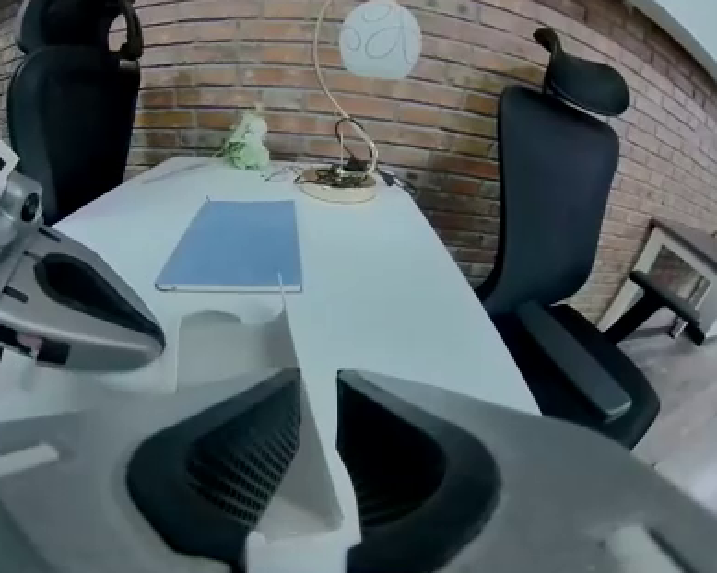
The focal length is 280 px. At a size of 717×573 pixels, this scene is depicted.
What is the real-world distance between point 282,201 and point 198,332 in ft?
0.88

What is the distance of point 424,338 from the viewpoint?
25.0cm

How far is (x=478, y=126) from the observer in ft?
2.18

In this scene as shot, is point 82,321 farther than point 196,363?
No

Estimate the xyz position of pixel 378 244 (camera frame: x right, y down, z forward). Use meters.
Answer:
(0.028, -0.056, 0.373)

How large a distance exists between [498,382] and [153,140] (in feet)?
3.10

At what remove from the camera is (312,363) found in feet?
0.69

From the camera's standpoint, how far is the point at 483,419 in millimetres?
79

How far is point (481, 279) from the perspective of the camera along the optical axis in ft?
3.21

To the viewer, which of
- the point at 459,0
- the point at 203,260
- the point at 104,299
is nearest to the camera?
the point at 104,299

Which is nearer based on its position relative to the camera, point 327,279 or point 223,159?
point 327,279

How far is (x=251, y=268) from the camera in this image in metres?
0.27

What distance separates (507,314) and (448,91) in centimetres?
58.2

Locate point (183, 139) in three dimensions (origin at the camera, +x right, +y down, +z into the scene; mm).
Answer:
(-492, -406, 619)

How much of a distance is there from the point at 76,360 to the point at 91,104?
0.49 metres

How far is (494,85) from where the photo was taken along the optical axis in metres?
0.60

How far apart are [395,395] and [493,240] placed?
92.3 centimetres

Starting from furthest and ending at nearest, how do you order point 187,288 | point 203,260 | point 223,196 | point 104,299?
point 223,196, point 203,260, point 187,288, point 104,299

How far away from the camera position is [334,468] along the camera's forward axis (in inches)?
6.08

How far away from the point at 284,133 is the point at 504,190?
1.817 ft

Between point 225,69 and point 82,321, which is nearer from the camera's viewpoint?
point 82,321

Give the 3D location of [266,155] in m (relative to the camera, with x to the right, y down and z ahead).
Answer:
(-0.204, -0.290, 0.552)

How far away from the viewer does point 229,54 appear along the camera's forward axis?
500 millimetres
